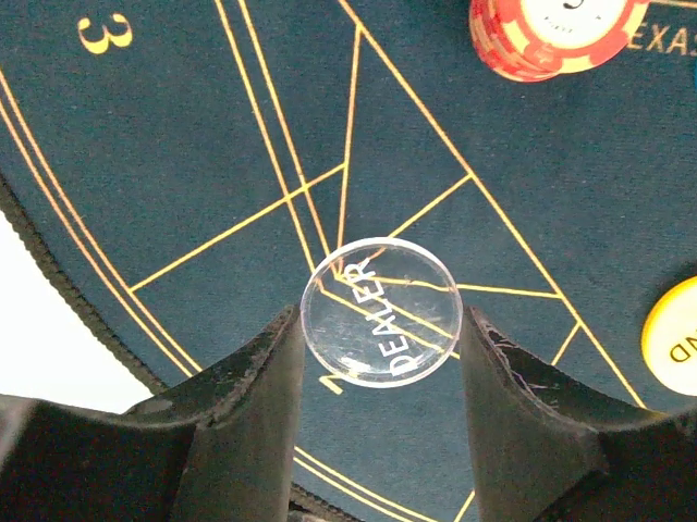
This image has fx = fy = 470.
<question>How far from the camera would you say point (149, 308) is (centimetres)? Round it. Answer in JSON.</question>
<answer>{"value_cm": 18}</answer>
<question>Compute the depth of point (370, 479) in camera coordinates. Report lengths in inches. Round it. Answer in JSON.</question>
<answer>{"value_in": 8}</answer>
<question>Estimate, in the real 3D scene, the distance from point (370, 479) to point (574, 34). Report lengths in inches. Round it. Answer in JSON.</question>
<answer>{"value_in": 7}</answer>
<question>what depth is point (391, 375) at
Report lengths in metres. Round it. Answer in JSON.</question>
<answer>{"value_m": 0.15}</answer>
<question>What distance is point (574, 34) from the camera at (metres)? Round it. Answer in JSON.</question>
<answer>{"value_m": 0.12}</answer>
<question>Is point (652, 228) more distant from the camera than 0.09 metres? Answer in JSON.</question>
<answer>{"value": true}</answer>
